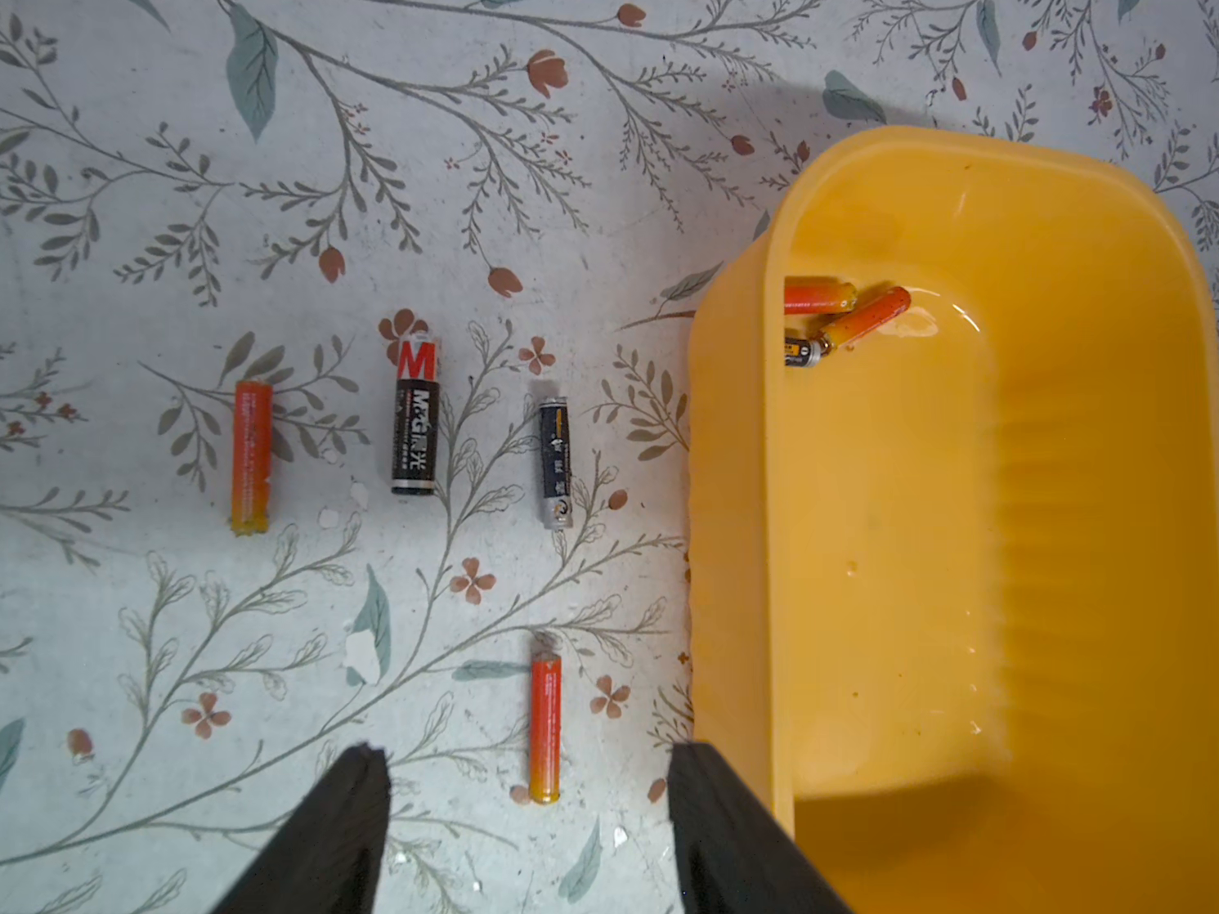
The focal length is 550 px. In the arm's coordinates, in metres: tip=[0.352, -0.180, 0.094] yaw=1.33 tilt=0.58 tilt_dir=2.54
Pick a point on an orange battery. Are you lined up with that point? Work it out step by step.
Orange battery: at (250, 414)
Going straight down, the gripper lands at: (483, 641)
Offset right in the picture ≈ -0.071 m
Offset up in the picture ≈ 0.069 m
Picture right, in the arm's axes = (cos(yaw), sin(yaw)) = (cos(1.33), sin(1.33)) = (0.238, 0.971)
Picture up, in the arm's axes = (-sin(yaw), cos(yaw)) = (-0.971, 0.238)
Move = offset right * picture right + offset up * picture up = -0.071 * (0.238, 0.971) + 0.069 * (-0.971, 0.238) = (-0.084, -0.053) m
New position = tip + move = (0.352, -0.180) + (-0.084, -0.053) = (0.268, -0.233) m
Distance to move = sqrt((-0.084)^2 + (-0.053)^2) = 0.099 m
Lined up (within 0.02 m)? 0.099 >= 0.02, so no
